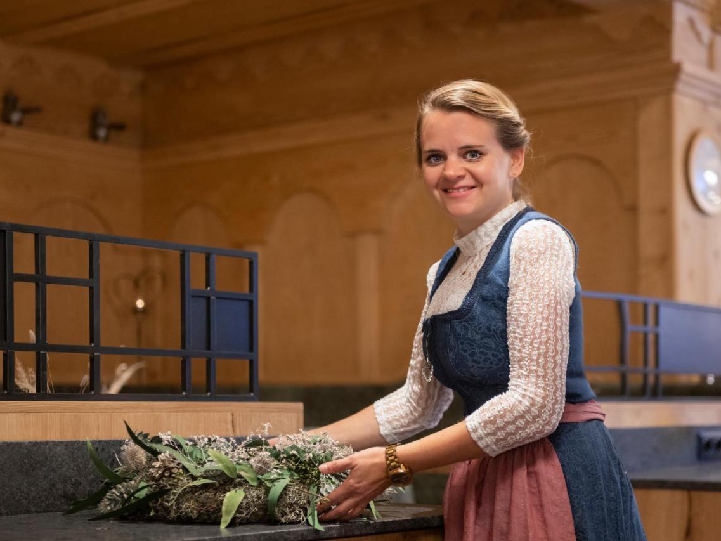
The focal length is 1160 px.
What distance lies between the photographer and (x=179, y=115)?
349 inches

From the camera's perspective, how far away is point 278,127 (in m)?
8.22

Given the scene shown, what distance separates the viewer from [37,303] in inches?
97.1

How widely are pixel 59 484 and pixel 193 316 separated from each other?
81 cm

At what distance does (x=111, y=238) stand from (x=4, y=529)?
849 millimetres

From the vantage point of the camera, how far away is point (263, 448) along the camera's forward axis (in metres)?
2.07

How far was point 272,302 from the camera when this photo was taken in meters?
8.32

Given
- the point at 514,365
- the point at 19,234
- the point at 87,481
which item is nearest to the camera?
the point at 514,365

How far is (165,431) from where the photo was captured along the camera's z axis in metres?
2.65

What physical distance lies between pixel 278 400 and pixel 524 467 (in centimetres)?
589

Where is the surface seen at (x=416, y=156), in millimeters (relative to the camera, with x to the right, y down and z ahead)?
(107, -216, 2208)

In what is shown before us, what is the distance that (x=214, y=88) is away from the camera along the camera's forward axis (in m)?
8.65

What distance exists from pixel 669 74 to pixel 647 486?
3239 millimetres

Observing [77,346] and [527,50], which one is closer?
[77,346]

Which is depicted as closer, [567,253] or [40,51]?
[567,253]

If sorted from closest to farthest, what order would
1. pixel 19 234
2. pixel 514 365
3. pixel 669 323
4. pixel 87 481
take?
pixel 514 365, pixel 87 481, pixel 669 323, pixel 19 234

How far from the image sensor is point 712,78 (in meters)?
6.77

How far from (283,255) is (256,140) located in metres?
0.85

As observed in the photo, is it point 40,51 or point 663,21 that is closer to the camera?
point 663,21

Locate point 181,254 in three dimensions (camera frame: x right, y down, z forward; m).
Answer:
(-0.45, -0.04, 2.92)

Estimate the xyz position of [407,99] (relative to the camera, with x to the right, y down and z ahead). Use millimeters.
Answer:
(304, -1106, 7529)

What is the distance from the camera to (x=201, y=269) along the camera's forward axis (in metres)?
8.60

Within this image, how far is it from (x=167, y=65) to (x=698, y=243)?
4328 mm
